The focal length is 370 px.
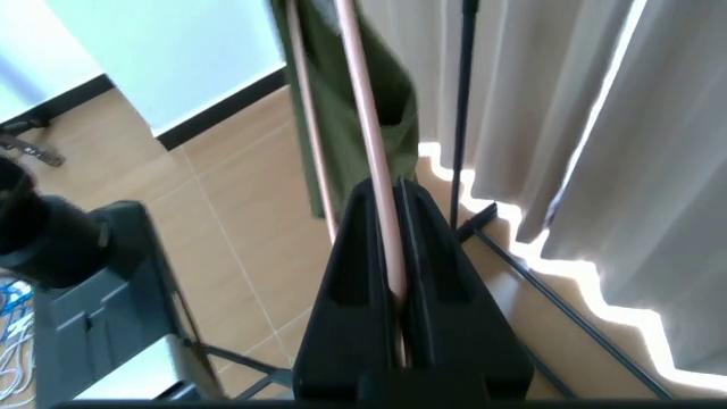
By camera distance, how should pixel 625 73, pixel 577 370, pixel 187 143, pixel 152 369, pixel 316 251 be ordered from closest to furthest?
1. pixel 152 369
2. pixel 625 73
3. pixel 577 370
4. pixel 316 251
5. pixel 187 143

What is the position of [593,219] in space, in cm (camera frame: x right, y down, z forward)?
(52.7, 2.9, 84.8)

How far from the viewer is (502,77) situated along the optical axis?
786mm

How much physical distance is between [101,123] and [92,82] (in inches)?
10.49

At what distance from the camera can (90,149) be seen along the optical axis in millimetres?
1890

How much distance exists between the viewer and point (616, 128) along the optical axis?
66.3 centimetres

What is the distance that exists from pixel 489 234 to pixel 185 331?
930 mm

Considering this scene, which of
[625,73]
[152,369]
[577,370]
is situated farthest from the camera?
[577,370]

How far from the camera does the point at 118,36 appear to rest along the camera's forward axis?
4.421ft

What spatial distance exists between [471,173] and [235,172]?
0.95 m

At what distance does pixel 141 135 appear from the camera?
1.83 metres

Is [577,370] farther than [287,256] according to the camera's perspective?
No

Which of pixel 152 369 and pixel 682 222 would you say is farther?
pixel 682 222

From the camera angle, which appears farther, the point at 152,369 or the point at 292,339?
the point at 292,339

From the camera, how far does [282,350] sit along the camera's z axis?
43.15 inches

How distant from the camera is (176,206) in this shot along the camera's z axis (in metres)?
1.52

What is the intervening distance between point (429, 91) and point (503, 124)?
0.833ft

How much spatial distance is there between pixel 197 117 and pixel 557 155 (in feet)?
4.96

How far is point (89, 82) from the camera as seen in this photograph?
2040 millimetres

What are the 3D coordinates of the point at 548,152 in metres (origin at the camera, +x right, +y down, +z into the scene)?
(0.407, -0.120, 0.816)

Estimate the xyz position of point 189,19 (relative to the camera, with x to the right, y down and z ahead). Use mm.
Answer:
(-682, -733, 1436)

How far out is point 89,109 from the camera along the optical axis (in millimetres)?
2115

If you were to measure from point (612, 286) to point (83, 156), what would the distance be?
2313mm
